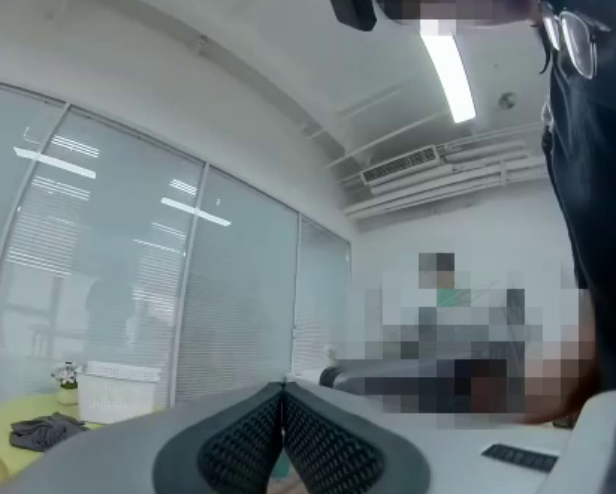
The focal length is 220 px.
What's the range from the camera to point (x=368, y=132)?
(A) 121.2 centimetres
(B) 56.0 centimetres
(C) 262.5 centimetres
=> C
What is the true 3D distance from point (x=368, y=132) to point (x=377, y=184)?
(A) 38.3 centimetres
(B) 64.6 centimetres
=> B
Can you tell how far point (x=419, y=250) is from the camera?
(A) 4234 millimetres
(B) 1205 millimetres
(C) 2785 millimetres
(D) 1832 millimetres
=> C
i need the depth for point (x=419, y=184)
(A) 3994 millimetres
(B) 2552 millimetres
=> B
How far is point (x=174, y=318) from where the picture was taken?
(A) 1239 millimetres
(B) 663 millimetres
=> A
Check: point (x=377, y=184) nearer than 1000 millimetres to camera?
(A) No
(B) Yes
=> A
